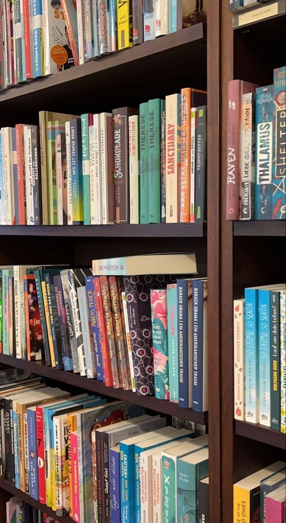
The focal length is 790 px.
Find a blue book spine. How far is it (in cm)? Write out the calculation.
Position in the image: (264, 356)
Opposite edges: (263, 288), (267, 426)
Size in pixels = √((267 − 263)² + (426 − 288)²) = 138 px
True size ≈ 20.2 cm
Distance from the camera = focal length × true size / size in pixels = 790 × 20.2 / 138 = 115.6 cm
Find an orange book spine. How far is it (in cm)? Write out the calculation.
Position in the image: (185, 154)
Opposite edges: (185, 221), (187, 87)
Size in pixels = √((187 − 185)² + (221 − 87)²) = 134 px
True size ≈ 21.5 cm
Distance from the camera = focal length × true size / size in pixels = 790 × 21.5 / 134 = 126.8 cm
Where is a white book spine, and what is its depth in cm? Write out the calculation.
Position in the image: (172, 157)
Opposite edges: (171, 222), (172, 95)
Size in pixels = √((172 − 171)² + (222 − 95)²) = 127 px
True size ≈ 20.8 cm
Distance from the camera = focal length × true size / size in pixels = 790 × 20.8 / 127 = 129.4 cm
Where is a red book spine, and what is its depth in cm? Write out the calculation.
Position in the image: (103, 334)
Opposite edges: (96, 278), (109, 386)
Size in pixels = √((109 − 96)² + (386 − 278)²) = 109 px
True size ≈ 19.8 cm
Distance from the camera = focal length × true size / size in pixels = 790 × 19.8 / 109 = 143.5 cm
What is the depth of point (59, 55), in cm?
148.5
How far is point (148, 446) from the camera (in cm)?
138.5
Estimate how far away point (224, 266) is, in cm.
120.0
